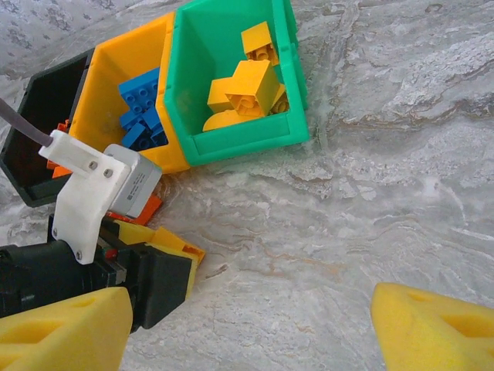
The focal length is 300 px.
to get centred horizontally in the frame, the yellow-orange bin seen at (140, 50) needs to go right.
As viewed by the camera, the gripper fingers sit, relative to the green bin seen at (206, 49), on the right.
best vertical move in the frame to get closer to the green bin seen at (206, 49): up
